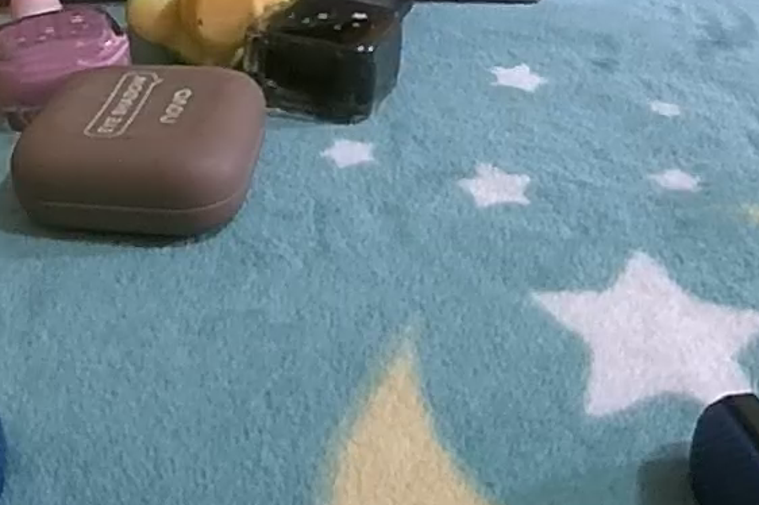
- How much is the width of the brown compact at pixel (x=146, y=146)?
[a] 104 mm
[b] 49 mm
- [b]
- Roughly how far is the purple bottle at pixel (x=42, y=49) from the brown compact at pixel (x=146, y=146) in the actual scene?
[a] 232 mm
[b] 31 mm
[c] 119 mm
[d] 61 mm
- [d]
